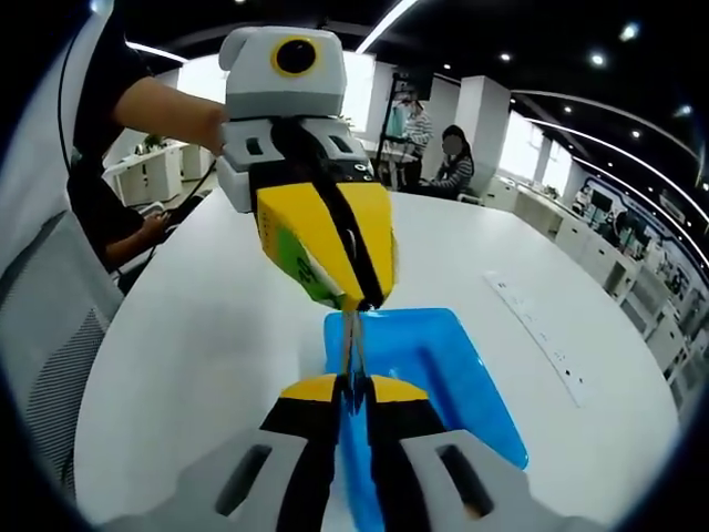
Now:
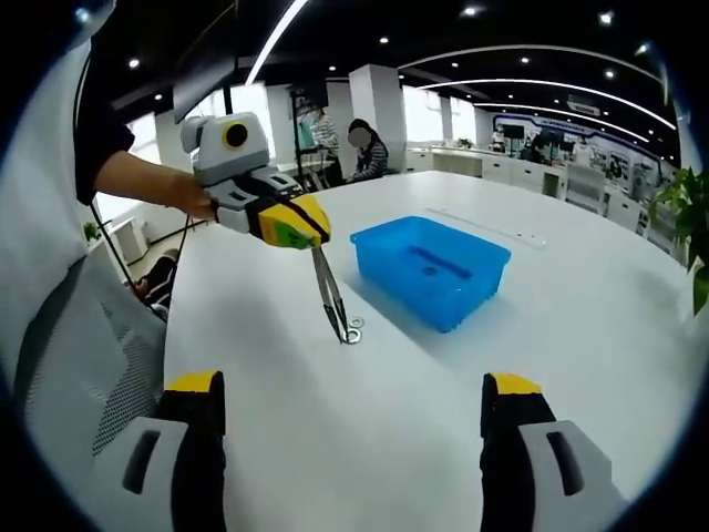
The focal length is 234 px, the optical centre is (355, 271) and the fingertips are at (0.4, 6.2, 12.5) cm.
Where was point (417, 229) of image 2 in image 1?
[440, 329]
